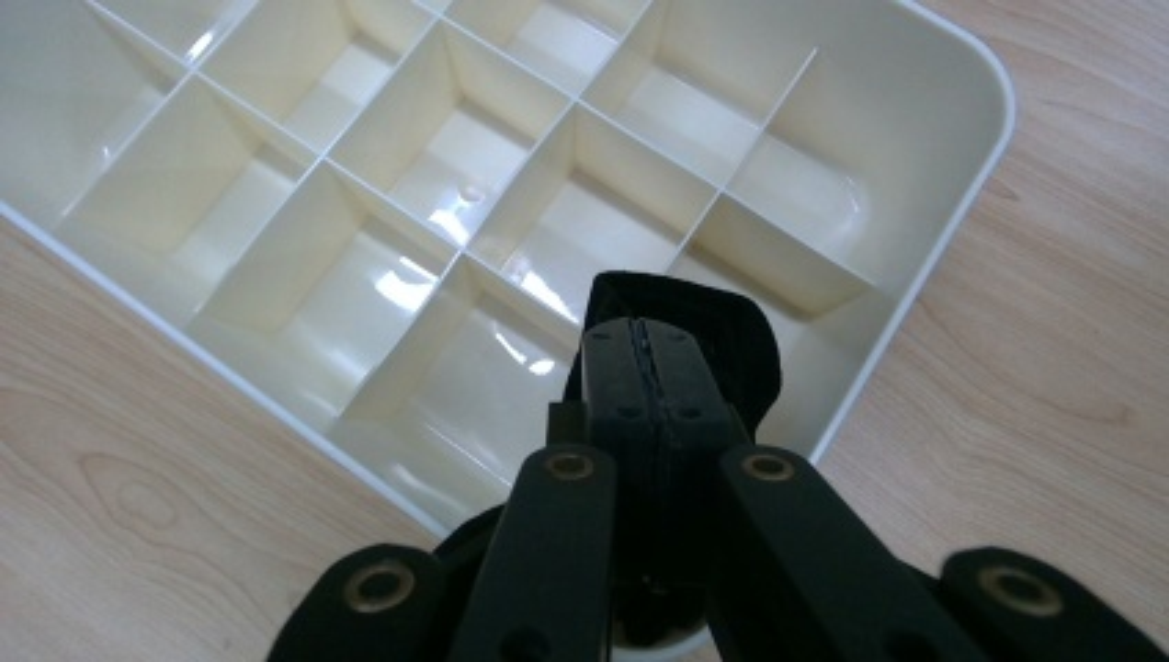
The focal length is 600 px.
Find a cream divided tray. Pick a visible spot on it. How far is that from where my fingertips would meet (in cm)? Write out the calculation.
Where the fingertips would meet: pixel (630, 376), depth: about 11.2 cm
Cream divided tray: pixel (949, 208), depth: about 16.6 cm
Forward = object depth - fingertip depth = 16.6 - 11.2 = 5.4 cm
Right of the fingertips: about 9.3 cm
Down from the fingertips: about -4.3 cm
Straight-line distance = sqrt(forward^2 + right^2 + down^2) = sqrt(5.4^2 + 9.3^2 + (-4.3)^2) = 11.6 cm
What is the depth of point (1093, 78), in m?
0.25
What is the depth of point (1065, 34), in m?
0.26
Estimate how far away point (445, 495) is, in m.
0.19
